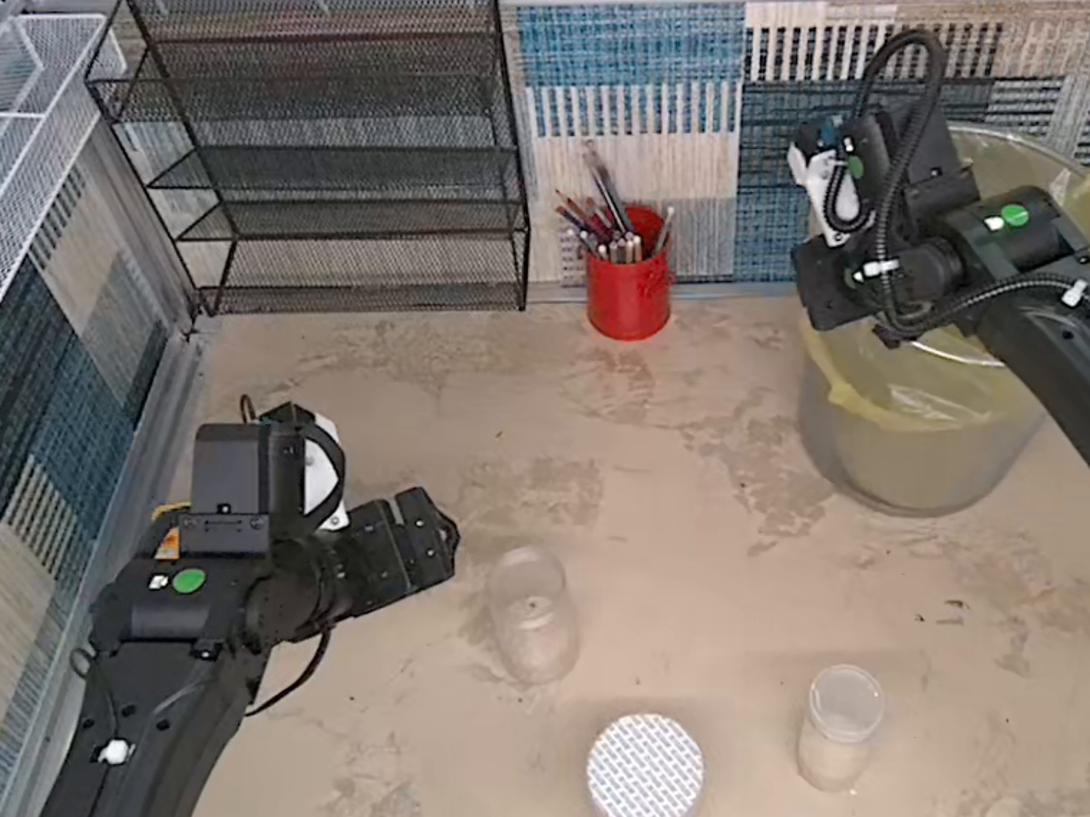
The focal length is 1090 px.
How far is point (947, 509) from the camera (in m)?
1.044
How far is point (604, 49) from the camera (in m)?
1.041
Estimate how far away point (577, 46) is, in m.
1.038
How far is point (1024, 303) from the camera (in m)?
0.590
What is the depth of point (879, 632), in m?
0.963
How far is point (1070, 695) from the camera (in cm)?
93.7
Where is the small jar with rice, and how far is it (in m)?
(836, 748), 0.849 m
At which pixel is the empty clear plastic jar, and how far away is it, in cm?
(538, 638), 91.6 cm
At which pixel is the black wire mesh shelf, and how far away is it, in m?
(319, 149), 1.124 m
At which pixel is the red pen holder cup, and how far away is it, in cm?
(627, 298), 116.0 cm
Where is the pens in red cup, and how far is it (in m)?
(598, 228), 1.142 m
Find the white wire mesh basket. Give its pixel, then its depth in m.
(39, 88), 0.937 m
